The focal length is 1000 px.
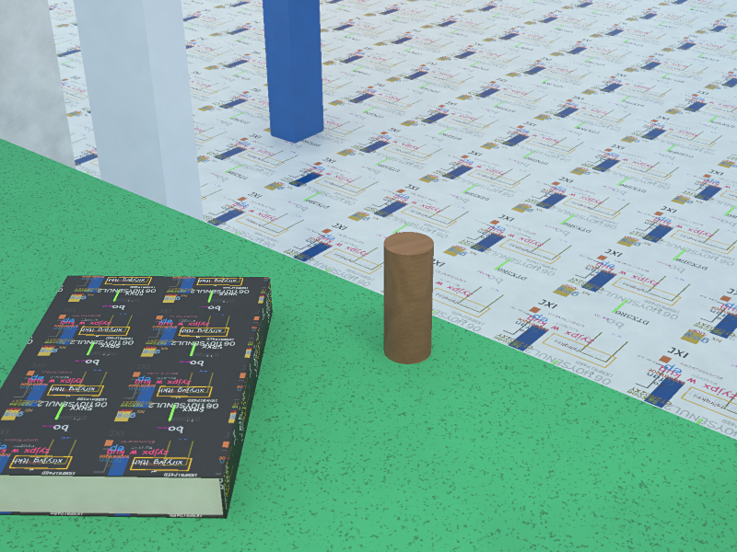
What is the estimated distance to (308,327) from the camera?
761 millimetres

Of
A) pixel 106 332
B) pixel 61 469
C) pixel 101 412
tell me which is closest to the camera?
pixel 61 469

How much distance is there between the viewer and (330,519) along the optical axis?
58.2 centimetres

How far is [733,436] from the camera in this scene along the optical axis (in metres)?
1.711

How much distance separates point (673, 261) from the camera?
2247mm

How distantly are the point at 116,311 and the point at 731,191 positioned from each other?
2.161 meters

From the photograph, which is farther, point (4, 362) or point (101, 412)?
point (4, 362)

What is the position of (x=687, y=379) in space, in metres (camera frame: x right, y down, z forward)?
(0.590, 0.192, 1.857)

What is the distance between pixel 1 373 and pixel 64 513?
166 millimetres

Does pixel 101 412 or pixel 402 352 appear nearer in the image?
pixel 101 412

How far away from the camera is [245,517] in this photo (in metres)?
0.584

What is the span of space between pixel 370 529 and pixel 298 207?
1969 mm

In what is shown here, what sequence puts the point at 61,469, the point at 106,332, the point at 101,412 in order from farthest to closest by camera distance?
the point at 106,332 → the point at 101,412 → the point at 61,469

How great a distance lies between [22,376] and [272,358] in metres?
0.172

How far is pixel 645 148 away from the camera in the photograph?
2.817 metres

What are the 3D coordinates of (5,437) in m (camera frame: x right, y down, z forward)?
(-0.217, 0.097, 0.601)

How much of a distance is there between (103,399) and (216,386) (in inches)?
2.79

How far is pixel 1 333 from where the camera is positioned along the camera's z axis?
29.88 inches

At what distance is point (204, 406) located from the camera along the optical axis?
2.053ft

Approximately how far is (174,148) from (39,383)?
134.9 centimetres

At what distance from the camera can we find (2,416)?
0.619 meters

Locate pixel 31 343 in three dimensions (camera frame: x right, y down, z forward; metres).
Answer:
(-0.231, 0.046, 0.689)
